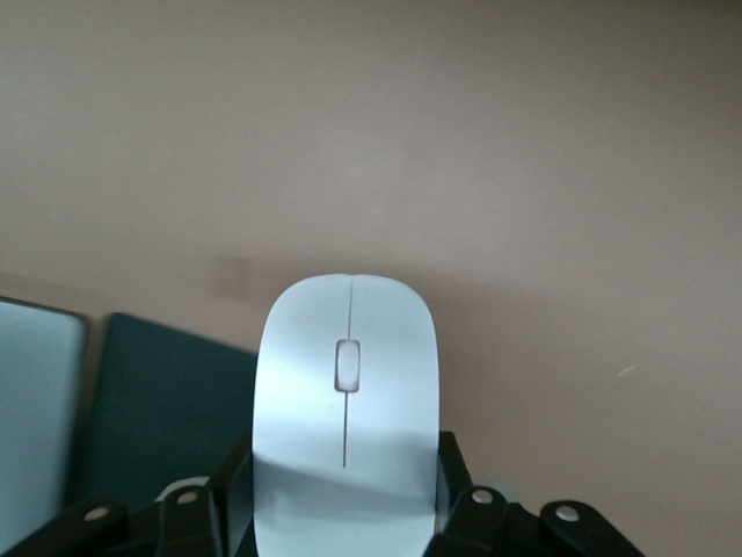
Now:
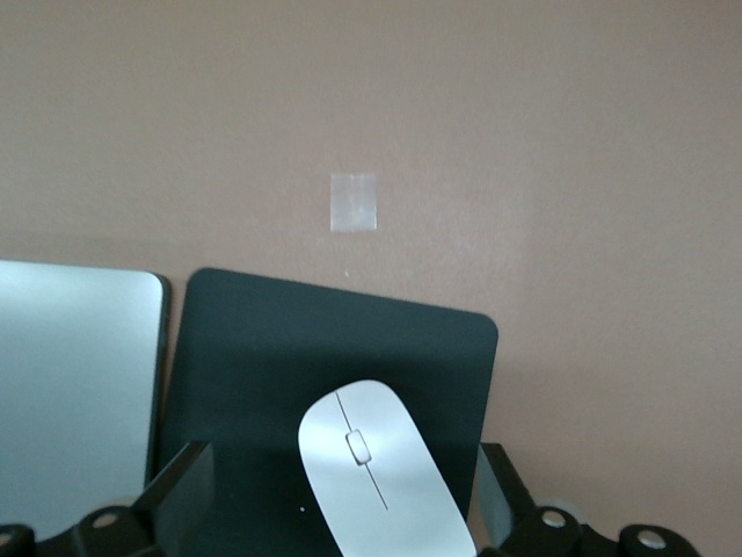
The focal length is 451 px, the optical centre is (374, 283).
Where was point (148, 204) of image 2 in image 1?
[72, 258]
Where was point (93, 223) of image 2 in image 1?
[29, 266]
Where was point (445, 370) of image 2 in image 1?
hidden
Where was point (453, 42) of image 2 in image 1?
[322, 157]
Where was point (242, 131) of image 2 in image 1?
[147, 210]
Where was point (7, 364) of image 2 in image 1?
out of view
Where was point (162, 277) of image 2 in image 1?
[81, 317]
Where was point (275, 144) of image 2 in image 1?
[171, 224]
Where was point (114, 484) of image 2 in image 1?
[36, 461]
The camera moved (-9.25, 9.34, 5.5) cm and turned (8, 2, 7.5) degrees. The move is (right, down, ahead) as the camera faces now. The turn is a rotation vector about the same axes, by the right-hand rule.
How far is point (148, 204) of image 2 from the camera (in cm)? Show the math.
Match in image 1: (72, 258)
Lens distortion: small
Without the rotation = (72, 258) rotated by (-8, -2, -7.5) degrees = (50, 363)
Disparity in y = 363 − 204 = 159 px
Pixels from centre = 363 − 283 = 80 px
Depth = (focal length × move down − pixels from centre × move ahead) ÷ disparity = (451 × 9.34 − 80 × 5.5) ÷ 159 = (4212.34 − 440) ÷ 159 = 3772.34 ÷ 159 = 23.7 cm
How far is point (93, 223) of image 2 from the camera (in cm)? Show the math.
Match in image 1: (29, 266)
Lens distortion: small
Without the rotation = (29, 266) rotated by (-8, -2, -7.5) degrees = (4, 378)
Disparity in y = 378 − 223 = 155 px
Pixels from centre = 378 − 283 = 95 px
Depth = (focal length × move down − pixels from centre × move ahead) ÷ disparity = (451 × 9.34 − 95 × 5.5) ÷ 155 = (4212.34 − 522.5) ÷ 155 = 3689.84 ÷ 155 = 23.8 cm
